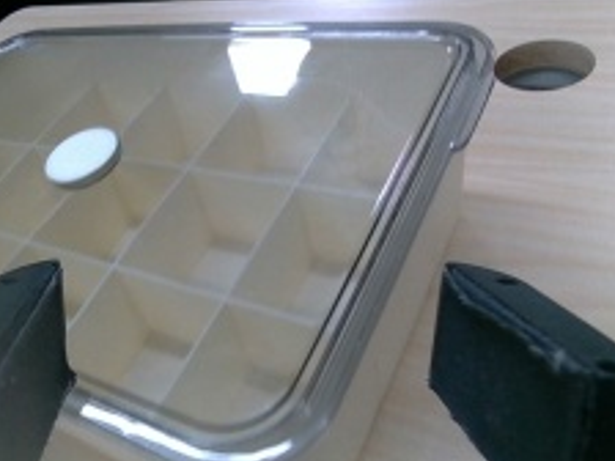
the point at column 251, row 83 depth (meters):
0.31
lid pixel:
column 166, row 207
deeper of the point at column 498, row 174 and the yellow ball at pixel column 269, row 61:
Not in view
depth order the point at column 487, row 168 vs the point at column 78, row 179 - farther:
point at column 487, row 168
